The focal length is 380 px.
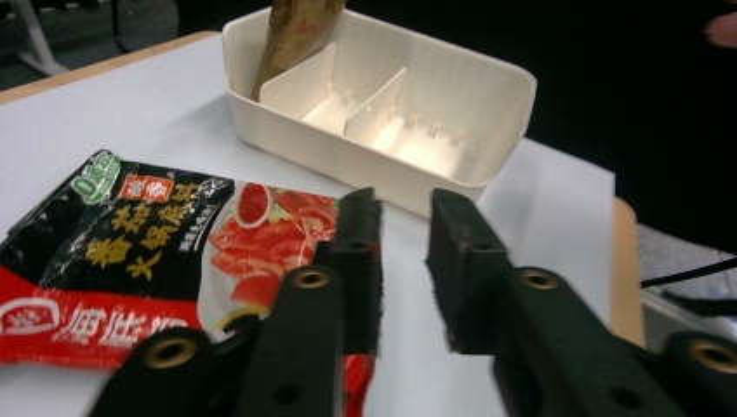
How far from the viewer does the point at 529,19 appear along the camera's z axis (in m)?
0.60

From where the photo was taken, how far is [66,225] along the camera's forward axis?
0.22 meters

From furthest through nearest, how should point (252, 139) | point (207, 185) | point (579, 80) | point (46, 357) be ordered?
point (579, 80)
point (252, 139)
point (207, 185)
point (46, 357)

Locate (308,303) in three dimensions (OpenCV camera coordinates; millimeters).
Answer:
(-10, 17, 66)

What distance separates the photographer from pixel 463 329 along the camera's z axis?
0.08 m

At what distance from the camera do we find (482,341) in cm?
8.2

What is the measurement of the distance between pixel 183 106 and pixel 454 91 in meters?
0.26

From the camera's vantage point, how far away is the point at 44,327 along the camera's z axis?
0.17 meters

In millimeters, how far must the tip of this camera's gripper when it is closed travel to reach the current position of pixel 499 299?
42

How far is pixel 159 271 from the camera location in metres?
0.20

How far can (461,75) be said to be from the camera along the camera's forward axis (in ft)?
1.14

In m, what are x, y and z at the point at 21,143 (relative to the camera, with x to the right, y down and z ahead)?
(-0.263, -0.049, 0.284)

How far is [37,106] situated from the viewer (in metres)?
0.32

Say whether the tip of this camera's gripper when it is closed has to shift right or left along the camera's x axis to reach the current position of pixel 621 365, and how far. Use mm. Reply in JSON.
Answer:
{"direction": "right", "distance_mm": 25}

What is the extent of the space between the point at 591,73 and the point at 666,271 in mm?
1014

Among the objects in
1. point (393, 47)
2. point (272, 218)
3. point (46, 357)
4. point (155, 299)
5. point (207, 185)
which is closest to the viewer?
point (46, 357)

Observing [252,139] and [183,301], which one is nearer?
[183,301]

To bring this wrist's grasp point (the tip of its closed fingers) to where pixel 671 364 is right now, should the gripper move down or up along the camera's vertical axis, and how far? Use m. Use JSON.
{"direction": "down", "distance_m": 0.018}

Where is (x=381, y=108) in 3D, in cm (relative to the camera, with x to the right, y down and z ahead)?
(1.3, -9.1, 34.6)

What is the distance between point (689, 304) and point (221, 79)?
4.762 ft

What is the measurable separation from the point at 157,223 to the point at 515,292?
0.726 feet

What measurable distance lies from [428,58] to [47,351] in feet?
1.12

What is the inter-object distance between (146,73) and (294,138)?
20.9cm

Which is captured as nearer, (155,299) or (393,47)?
(155,299)

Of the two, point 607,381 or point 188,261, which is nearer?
point 607,381

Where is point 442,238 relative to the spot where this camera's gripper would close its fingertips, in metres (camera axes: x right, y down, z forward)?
(0.007, 0.001, -0.022)

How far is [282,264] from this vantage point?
202 mm
